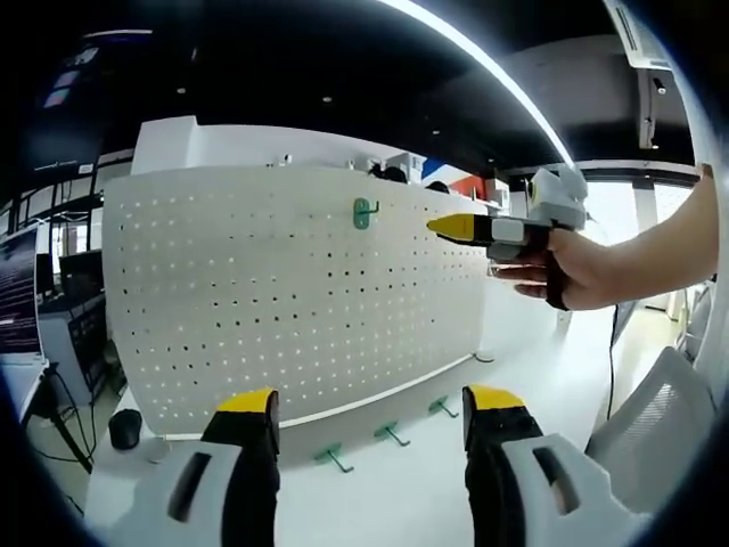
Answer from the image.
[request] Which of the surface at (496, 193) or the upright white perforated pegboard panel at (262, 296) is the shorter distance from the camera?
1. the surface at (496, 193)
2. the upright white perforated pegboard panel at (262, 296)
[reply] 2. the upright white perforated pegboard panel at (262, 296)
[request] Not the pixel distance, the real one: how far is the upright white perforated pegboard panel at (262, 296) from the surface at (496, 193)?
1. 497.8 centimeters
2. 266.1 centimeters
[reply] 1. 497.8 centimeters
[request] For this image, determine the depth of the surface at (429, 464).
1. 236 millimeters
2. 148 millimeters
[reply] 1. 236 millimeters
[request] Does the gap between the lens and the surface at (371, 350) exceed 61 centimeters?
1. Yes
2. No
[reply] 2. No
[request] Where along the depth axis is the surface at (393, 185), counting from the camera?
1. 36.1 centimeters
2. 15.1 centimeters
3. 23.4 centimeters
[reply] 1. 36.1 centimeters
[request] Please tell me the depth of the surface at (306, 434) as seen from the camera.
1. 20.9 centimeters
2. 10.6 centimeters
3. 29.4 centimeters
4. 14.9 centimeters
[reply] 3. 29.4 centimeters
